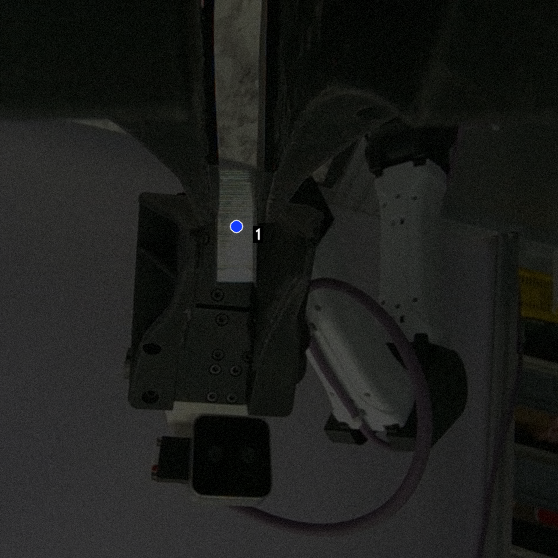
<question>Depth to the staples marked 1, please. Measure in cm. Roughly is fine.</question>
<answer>About 14 centimeters.</answer>
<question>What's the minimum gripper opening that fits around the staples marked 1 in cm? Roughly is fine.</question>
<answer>About 1 centimeter.</answer>
